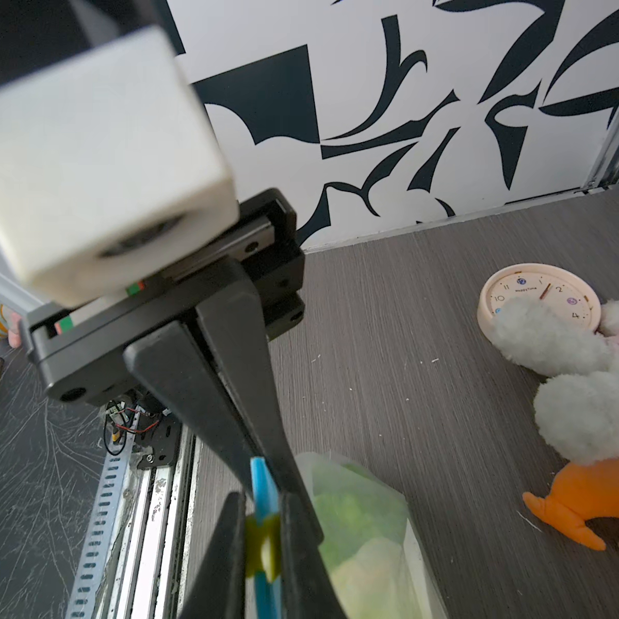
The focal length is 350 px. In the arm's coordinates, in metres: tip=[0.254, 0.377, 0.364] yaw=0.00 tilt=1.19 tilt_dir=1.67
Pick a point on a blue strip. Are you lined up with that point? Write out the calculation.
Blue strip: at (259, 476)
Where the gripper would land if lowered straight down: (273, 510)
Error right in the image ~ -0.003 m
Error up in the image ~ 0.007 m
Image right, in the arm's axes = (cos(yaw), sin(yaw)) = (cos(0.00), sin(0.00)) = (1.000, 0.000)
Image up, in the arm's axes = (-sin(yaw), cos(yaw)) = (0.000, 1.000)
Move = error right * image right + error up * image up = -0.003 * (1.000, 0.000) + 0.007 * (0.000, 1.000) = (-0.003, 0.007) m
Goal = tip + move = (0.254, 0.377) + (-0.003, 0.007) = (0.251, 0.384) m
Length of the move = sqrt((-0.003)**2 + 0.007**2) = 0.008 m
Lined up (within 0.02 m)? 0.008 < 0.02, so yes
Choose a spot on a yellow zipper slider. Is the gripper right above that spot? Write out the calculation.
Yellow zipper slider: at (262, 541)
Where the gripper would land if lowered straight down: (273, 510)
Error right in the image ~ 0.000 m
Error up in the image ~ -0.009 m
Image right, in the arm's axes = (cos(yaw), sin(yaw)) = (cos(0.00), sin(0.00)) = (1.000, 0.000)
Image up, in the arm's axes = (-sin(yaw), cos(yaw)) = (0.000, 1.000)
Move = error right * image right + error up * image up = 0.000 * (1.000, 0.000) + (-0.009) * (0.000, 1.000) = (0.000, -0.009) m
Goal = tip + move = (0.254, 0.377) + (0.000, -0.009) = (0.254, 0.368) m
Length of the move = sqrt(0.000**2 + (-0.009)**2) = 0.009 m
Lined up (within 0.02 m)? 0.009 < 0.02, so yes
